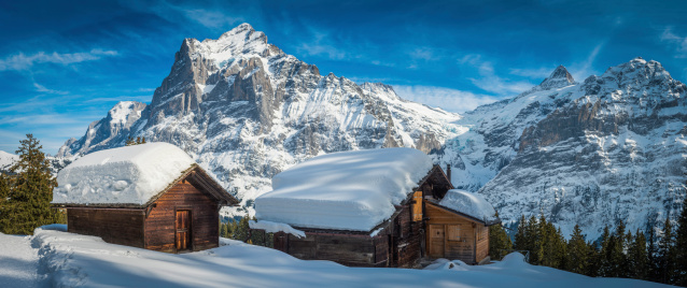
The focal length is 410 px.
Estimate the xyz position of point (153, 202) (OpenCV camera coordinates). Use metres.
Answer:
(-7.73, 2.39, 16.58)

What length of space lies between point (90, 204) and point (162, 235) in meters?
3.58

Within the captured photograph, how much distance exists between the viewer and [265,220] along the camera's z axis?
66.6 feet

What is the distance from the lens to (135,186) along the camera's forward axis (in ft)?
54.7

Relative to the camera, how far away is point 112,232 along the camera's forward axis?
58.0 feet

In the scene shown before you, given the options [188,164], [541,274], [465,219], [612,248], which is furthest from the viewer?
[612,248]

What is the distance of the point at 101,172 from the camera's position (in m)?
18.2

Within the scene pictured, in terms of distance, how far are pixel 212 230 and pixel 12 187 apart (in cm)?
1382

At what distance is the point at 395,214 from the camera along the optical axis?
1823 cm

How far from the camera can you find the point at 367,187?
18.8m

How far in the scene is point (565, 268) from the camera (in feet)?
185

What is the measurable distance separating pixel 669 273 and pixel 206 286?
2489 inches

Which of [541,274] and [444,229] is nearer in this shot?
[541,274]

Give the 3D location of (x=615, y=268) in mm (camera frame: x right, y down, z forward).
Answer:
(35742, 16349, 53594)

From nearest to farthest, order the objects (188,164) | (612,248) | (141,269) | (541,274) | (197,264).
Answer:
1. (141,269)
2. (197,264)
3. (541,274)
4. (188,164)
5. (612,248)

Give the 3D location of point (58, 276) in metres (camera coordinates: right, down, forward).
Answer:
(-6.42, 3.00, 9.19)

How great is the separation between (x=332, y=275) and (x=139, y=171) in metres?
10.1

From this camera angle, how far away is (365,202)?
689 inches

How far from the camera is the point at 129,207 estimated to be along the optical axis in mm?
16438

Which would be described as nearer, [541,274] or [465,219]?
[541,274]

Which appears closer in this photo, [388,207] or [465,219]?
[388,207]

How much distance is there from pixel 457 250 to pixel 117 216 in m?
17.1

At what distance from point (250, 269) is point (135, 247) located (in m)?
6.05
